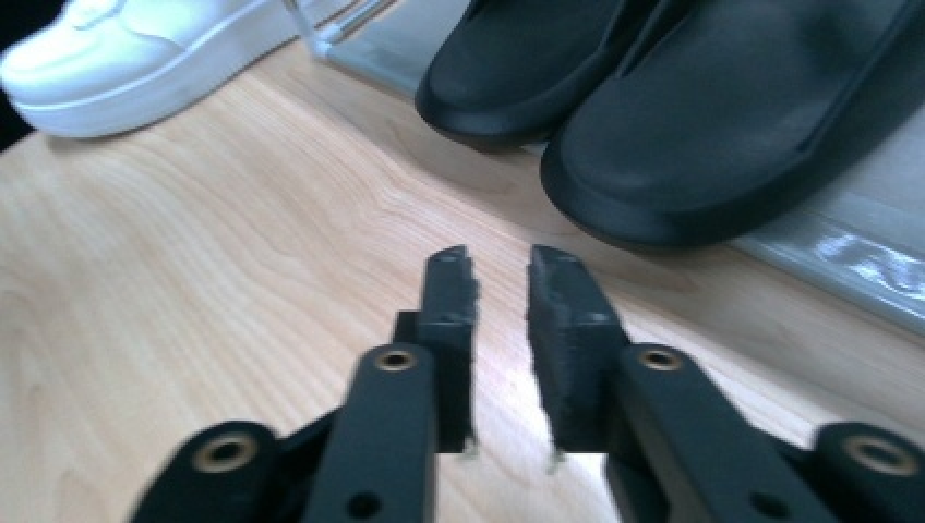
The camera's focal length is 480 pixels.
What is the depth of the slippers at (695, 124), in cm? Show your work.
Actual size ≈ 12.3 cm
Edges: (566, 124), (897, 124)
Apparent size = 897 - 566 = 331 px
Distance from the camera = focal length * actual size / apparent size = 480 * 12.3 / 331 = 17.8 cm
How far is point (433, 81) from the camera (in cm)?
23.1
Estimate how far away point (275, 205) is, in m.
0.262
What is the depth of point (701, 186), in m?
0.159
